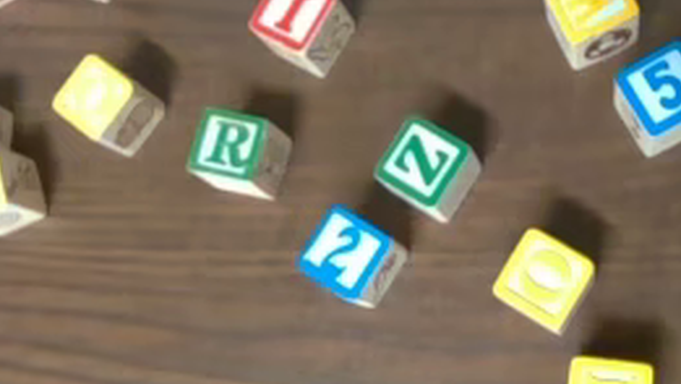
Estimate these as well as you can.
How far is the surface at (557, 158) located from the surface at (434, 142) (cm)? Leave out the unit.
6
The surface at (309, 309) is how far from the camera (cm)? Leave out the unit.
37
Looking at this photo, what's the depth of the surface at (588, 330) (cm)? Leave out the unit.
33
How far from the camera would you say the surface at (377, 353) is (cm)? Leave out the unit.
36
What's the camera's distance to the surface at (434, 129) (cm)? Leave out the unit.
34
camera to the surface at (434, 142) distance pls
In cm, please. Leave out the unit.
34
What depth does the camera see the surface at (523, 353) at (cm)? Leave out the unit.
34
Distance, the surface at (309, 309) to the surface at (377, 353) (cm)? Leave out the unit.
4
